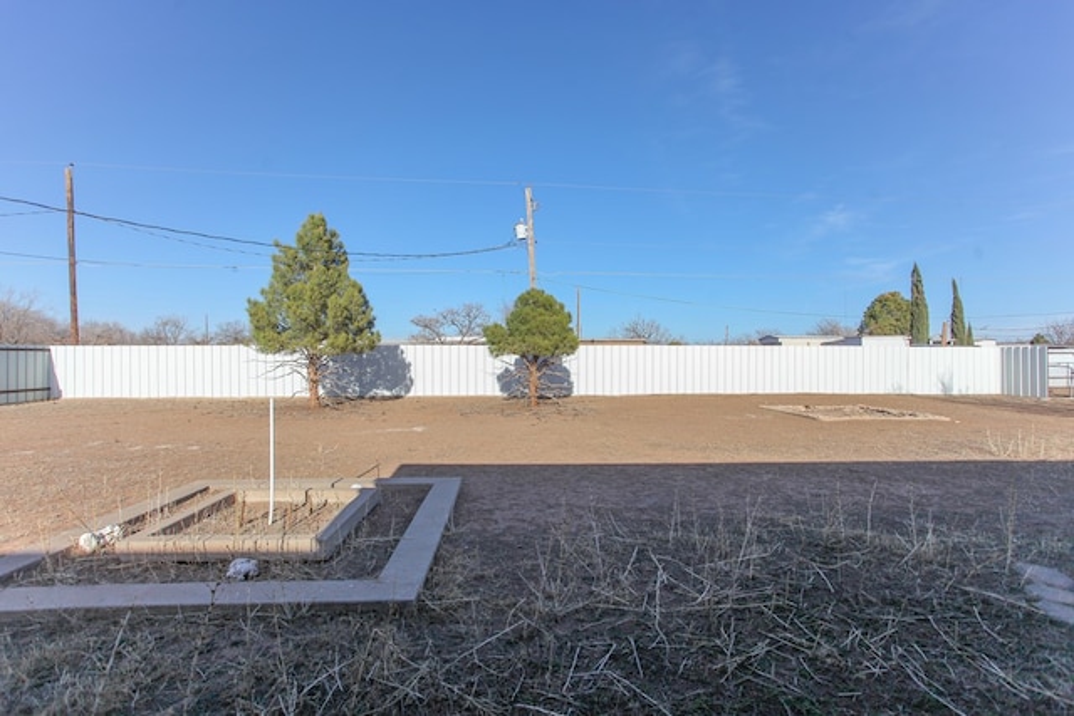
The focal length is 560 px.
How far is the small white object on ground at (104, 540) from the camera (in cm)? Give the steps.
Endpoints: (77, 545), (126, 530)
Actual size ≈ 32.9 cm
Size in pixels = √((126 − 77)² + (545 − 530)²) = 51 px
Depth = focal length × actual size ÷ size in pixels = 560 × 32.9 ÷ 51 = 361.3 cm
